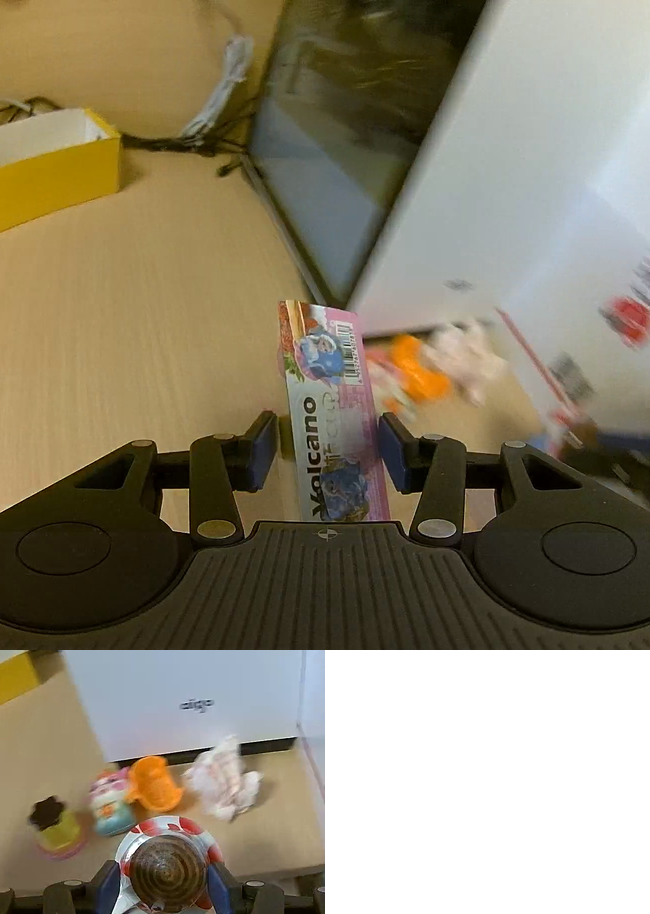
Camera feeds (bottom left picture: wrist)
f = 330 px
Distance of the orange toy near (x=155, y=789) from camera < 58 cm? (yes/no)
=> Yes
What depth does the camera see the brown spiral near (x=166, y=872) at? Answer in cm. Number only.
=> 13
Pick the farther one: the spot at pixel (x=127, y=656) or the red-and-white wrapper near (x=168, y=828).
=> spot at pixel (x=127, y=656)
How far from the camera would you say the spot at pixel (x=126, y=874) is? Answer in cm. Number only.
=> 13
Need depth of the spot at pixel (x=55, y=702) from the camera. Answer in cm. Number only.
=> 50
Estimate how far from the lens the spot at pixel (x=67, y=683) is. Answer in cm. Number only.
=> 53
